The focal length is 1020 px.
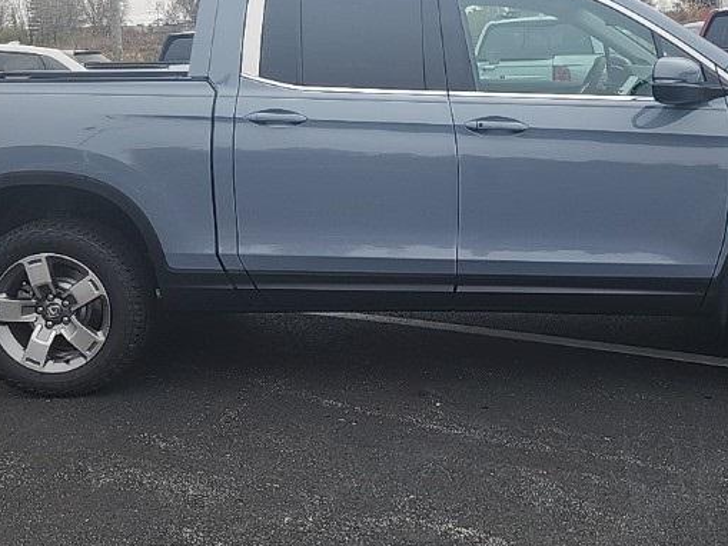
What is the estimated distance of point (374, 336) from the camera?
556 cm

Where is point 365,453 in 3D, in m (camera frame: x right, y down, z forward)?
(0.01, 0.68, 3.96)

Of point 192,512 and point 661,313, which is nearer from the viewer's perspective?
point 192,512

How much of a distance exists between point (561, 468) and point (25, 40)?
51.7 metres

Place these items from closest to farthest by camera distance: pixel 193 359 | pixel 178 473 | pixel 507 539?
pixel 507 539
pixel 178 473
pixel 193 359

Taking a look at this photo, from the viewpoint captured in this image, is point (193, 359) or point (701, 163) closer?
point (701, 163)

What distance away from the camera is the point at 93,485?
378 centimetres

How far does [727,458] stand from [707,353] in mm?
1336

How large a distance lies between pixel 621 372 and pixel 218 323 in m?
2.38

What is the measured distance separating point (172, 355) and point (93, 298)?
82 cm

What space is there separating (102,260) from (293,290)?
846 mm

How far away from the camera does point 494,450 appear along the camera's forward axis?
3.93m

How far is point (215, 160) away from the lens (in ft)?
14.3

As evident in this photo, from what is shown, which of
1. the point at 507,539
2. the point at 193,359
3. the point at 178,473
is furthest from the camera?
the point at 193,359

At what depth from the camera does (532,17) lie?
441cm

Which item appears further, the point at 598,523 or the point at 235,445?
the point at 235,445

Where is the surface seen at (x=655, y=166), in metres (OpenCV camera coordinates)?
(1.22, -0.45, 4.18)

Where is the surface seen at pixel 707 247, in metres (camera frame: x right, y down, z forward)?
(1.45, -0.11, 4.24)

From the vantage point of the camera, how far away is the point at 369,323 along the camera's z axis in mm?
5809

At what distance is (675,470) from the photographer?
3.71 meters

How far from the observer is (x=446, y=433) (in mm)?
4129

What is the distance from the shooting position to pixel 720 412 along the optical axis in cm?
426

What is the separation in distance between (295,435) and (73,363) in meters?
1.16
